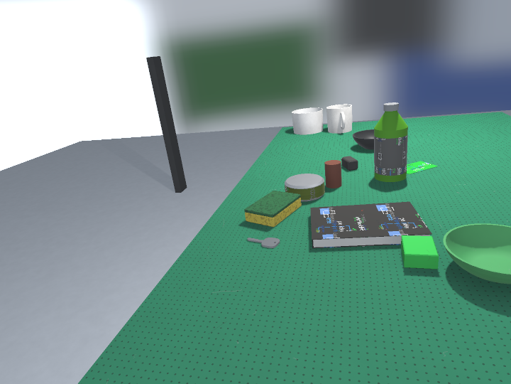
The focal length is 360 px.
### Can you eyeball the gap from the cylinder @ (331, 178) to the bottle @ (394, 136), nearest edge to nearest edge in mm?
80 millimetres.

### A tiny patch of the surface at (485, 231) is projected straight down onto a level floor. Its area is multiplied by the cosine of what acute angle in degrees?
61 degrees.

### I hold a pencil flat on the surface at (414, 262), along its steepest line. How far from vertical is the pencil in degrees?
0 degrees.

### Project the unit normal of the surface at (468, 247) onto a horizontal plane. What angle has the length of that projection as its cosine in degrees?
52 degrees.

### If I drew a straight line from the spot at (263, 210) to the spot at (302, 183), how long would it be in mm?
127 millimetres.

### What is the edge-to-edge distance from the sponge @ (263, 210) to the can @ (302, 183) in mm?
13 millimetres.

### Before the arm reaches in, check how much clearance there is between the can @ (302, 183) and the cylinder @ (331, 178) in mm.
18 millimetres.

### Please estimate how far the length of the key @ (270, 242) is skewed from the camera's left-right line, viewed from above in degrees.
29 degrees.

